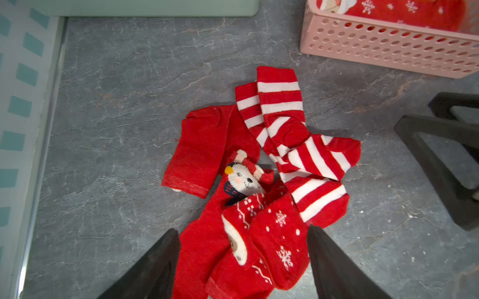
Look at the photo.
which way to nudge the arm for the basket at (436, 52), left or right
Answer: right
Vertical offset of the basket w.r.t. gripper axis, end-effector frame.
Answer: up 91 mm
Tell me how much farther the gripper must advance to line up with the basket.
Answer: 196 mm
